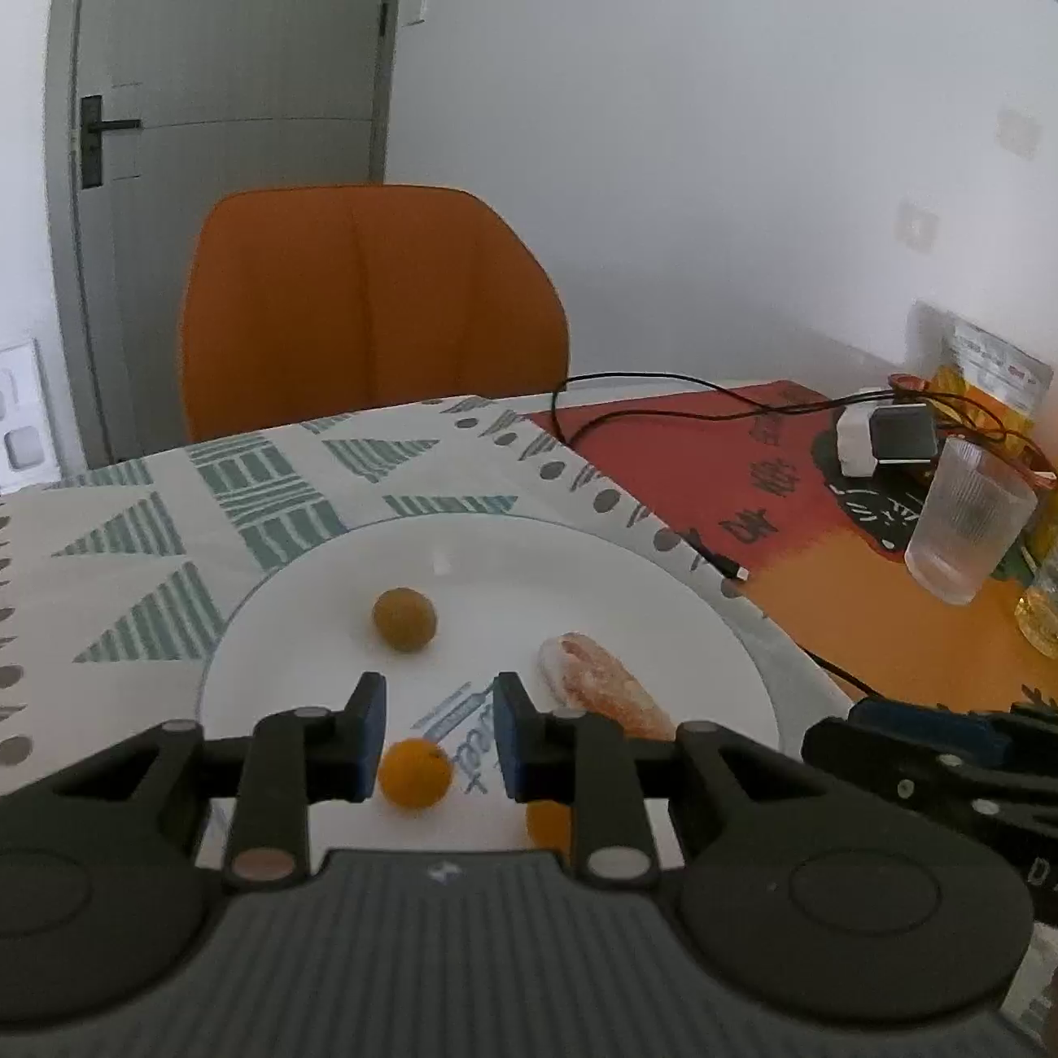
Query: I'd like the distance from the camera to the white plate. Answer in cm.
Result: 27.5 cm.
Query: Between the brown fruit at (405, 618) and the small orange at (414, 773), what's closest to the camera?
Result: The small orange.
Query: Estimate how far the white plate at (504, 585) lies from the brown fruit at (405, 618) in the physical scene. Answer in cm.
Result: 5.3 cm.
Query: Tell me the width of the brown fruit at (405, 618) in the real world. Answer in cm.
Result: 2.5 cm.
